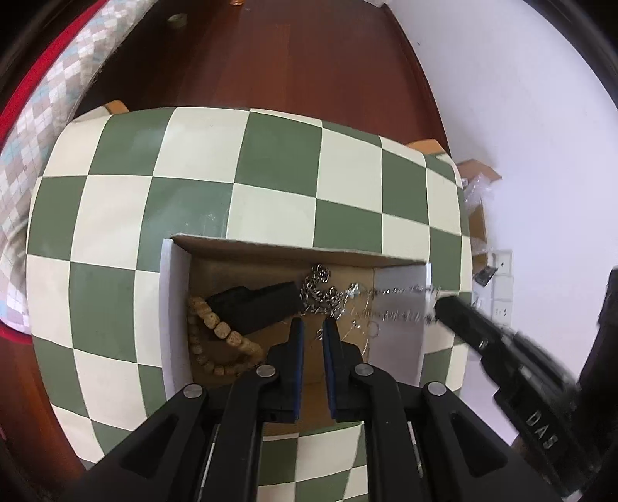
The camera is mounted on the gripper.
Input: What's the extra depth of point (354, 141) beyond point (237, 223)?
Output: 4.5 cm, approximately.
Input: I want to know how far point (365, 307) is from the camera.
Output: Depth: 22.5 cm.
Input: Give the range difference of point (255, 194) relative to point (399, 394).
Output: Around 11.9 cm deeper.
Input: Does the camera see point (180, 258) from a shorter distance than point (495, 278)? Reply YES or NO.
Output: YES
